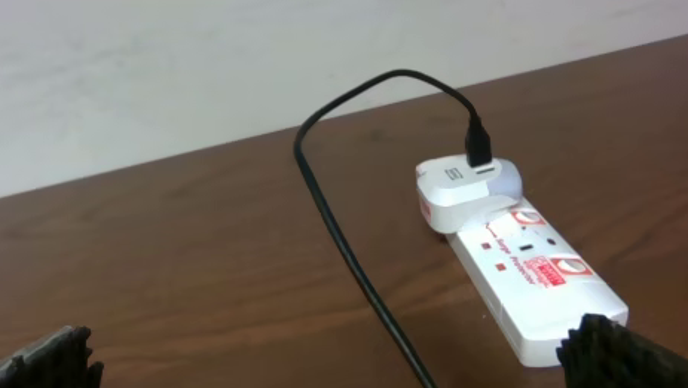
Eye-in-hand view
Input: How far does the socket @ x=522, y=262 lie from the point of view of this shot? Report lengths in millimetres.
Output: 309 mm
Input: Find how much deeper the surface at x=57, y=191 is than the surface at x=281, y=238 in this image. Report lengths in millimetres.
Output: 177 mm
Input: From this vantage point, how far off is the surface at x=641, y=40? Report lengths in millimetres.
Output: 642 mm
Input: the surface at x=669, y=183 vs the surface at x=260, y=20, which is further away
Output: the surface at x=260, y=20
